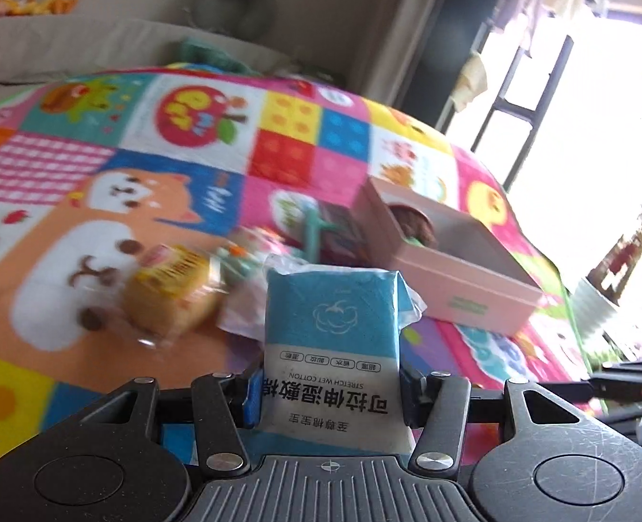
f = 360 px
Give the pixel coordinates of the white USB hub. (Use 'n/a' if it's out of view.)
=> n/a
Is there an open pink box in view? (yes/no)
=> yes
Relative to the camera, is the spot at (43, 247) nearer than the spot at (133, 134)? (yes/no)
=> yes
